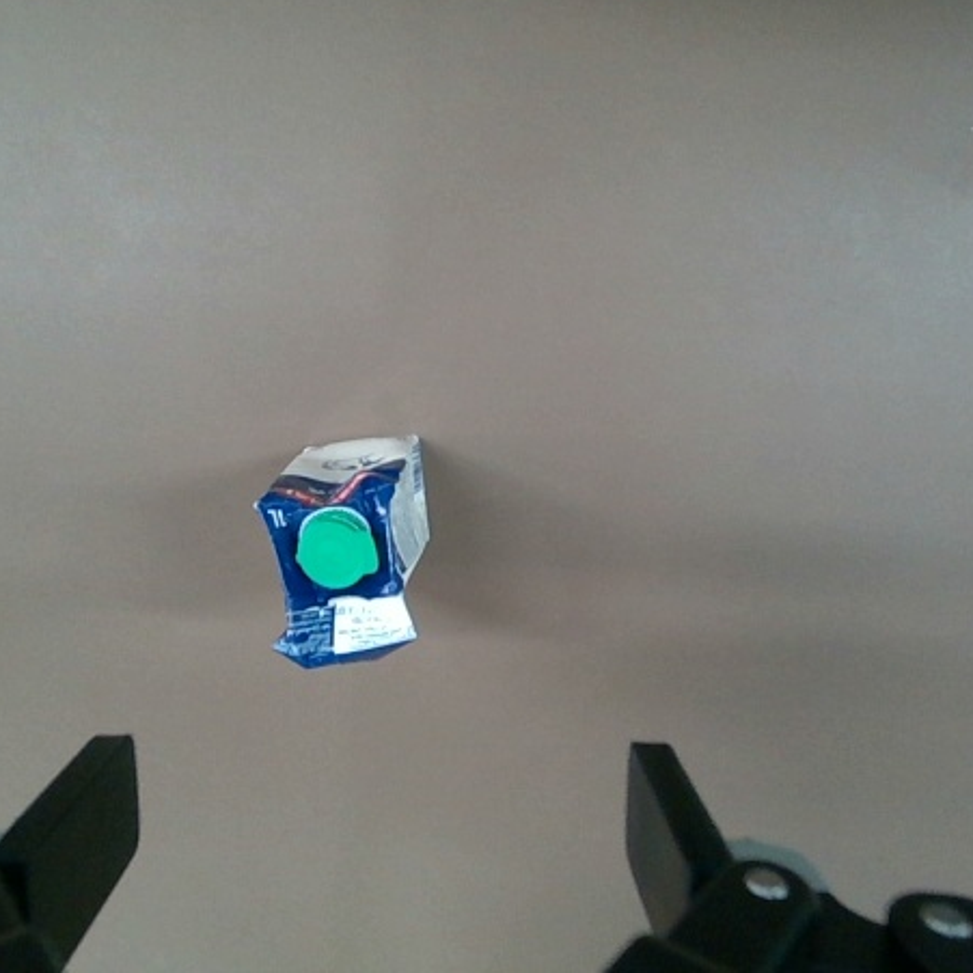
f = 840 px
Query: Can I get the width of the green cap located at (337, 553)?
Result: approximately 3 centimeters
